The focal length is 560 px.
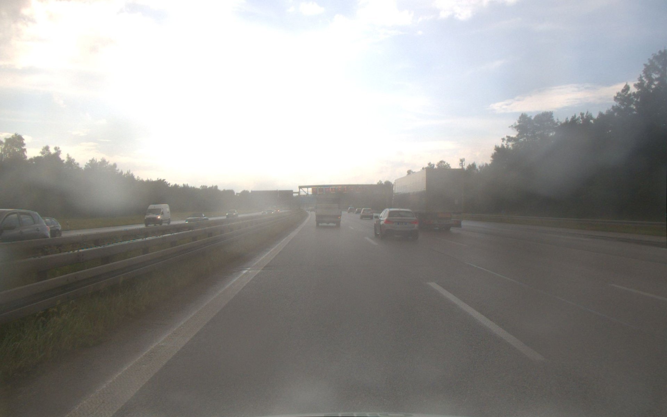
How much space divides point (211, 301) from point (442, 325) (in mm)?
3672

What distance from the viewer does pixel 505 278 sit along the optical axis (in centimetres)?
1170

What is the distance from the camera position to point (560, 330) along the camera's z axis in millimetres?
6672

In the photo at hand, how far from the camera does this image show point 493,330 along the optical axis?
21.8 feet

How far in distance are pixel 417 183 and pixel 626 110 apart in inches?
1701

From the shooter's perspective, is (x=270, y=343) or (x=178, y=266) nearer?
(x=270, y=343)

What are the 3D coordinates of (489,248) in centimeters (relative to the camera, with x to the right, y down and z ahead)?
(967, 266, 3602)

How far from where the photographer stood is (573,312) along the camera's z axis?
7.82 meters

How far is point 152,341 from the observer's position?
19.7ft

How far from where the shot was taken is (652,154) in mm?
51868

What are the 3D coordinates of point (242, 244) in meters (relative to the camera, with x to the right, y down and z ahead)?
(-3.21, 1.23, 18.65)

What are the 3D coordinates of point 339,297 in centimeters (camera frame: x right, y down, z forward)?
(1, 140, 894)

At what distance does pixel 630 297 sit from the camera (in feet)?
30.3

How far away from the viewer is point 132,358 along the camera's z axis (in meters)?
5.65

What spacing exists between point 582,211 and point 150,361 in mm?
75594

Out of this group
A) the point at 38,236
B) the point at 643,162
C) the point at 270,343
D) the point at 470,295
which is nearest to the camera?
the point at 270,343

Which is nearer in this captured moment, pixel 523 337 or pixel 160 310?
pixel 523 337

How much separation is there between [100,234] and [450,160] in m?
25.9

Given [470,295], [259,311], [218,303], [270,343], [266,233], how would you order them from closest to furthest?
[270,343], [259,311], [218,303], [470,295], [266,233]

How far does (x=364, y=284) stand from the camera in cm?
1040

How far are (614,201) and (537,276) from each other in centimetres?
5493

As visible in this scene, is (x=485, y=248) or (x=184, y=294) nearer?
(x=184, y=294)

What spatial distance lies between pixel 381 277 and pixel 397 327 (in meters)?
4.73
